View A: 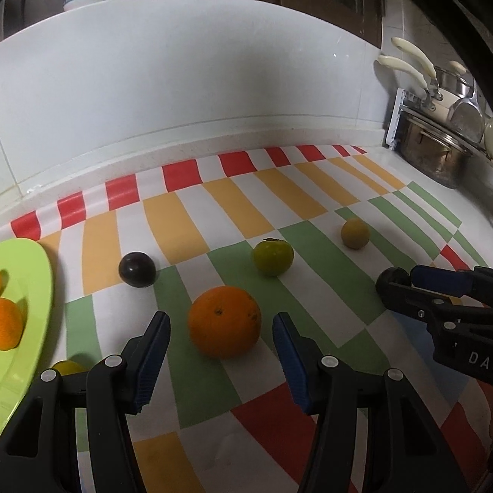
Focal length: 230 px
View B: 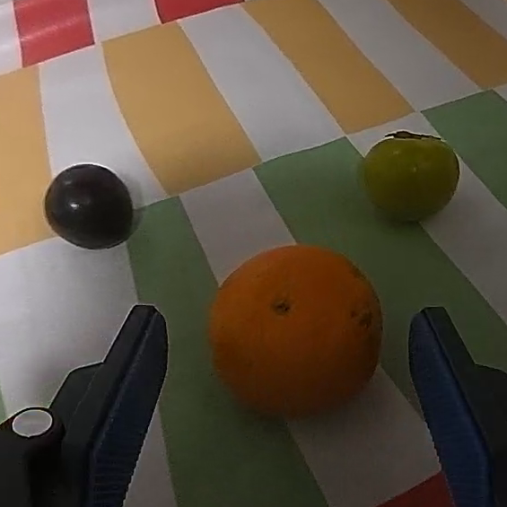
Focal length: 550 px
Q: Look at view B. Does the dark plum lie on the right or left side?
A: left
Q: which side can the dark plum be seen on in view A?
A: left
